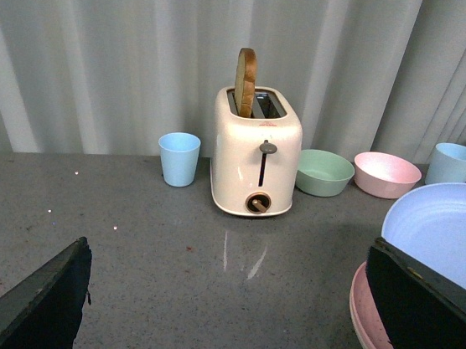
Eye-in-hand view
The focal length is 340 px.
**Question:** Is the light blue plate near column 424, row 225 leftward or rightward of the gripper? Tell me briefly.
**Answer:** The light blue plate lies to the gripper's right.

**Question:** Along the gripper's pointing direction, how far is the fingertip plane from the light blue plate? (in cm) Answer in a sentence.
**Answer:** Along the gripper's pointing direction, the light blue plate lies ahead of the fingertips by 20.6 centimetres.

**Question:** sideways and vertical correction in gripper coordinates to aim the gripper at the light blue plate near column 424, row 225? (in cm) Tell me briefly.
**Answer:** You'd move 23.5 centimetres to the right and 15.1 centimetres down.

